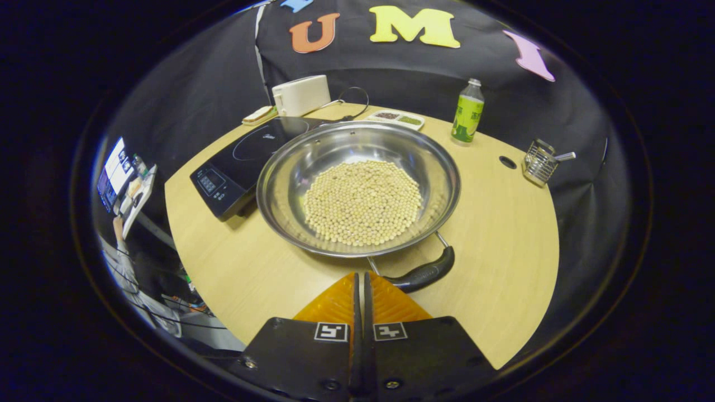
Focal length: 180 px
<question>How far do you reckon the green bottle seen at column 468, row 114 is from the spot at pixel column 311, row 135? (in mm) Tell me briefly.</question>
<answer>roughly 354mm</answer>
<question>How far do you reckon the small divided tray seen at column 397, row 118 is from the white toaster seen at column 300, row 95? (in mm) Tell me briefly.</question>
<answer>roughly 337mm</answer>
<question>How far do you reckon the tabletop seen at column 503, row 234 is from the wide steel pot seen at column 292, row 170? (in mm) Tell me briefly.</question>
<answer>roughly 370mm</answer>
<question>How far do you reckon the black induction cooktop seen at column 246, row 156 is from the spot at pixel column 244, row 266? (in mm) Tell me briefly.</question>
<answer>roughly 248mm</answer>
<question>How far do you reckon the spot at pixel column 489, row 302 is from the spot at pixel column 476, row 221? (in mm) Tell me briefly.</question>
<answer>roughly 147mm</answer>
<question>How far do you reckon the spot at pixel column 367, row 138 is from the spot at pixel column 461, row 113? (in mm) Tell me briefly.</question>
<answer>roughly 252mm</answer>
